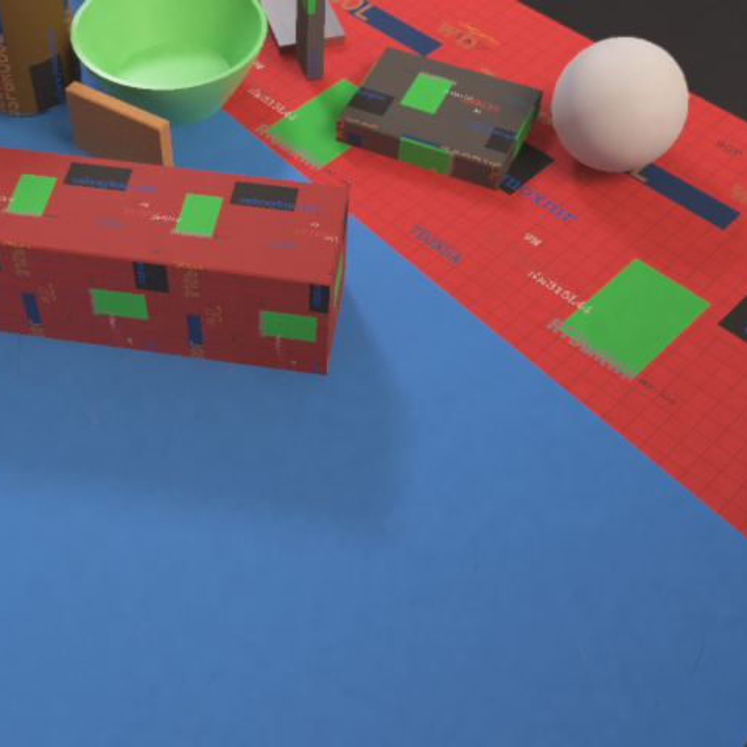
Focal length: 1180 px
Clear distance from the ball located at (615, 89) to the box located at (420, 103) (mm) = 11 mm
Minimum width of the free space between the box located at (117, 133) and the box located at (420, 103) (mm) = 77 mm
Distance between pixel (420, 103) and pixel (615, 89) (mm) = 90 mm
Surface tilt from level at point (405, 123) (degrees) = 0 degrees
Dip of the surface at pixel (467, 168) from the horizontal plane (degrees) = 89 degrees
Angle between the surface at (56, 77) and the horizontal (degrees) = 90 degrees
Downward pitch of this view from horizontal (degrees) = 52 degrees
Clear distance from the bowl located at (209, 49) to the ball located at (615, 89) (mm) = 130 mm
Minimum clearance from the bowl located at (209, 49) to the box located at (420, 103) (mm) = 45 mm
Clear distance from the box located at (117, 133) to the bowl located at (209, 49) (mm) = 6 mm
